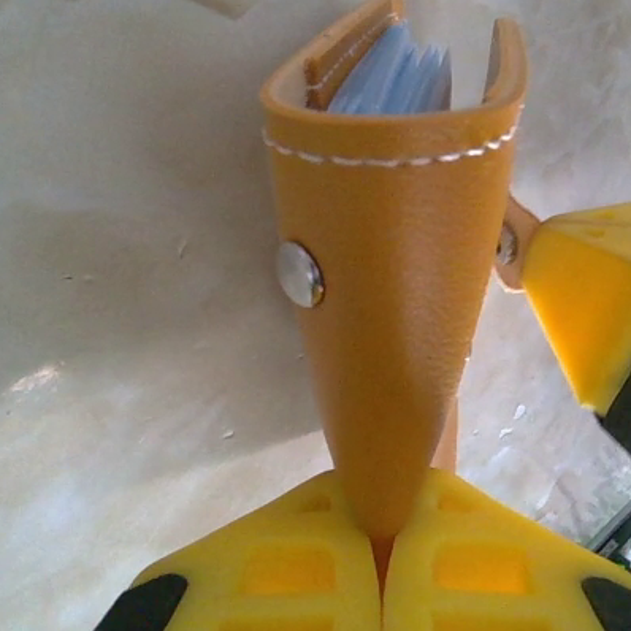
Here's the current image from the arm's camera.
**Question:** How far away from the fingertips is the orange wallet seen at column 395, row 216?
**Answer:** It's 5.3 cm.

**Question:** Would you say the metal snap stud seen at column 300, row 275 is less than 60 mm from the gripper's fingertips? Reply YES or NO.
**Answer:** YES

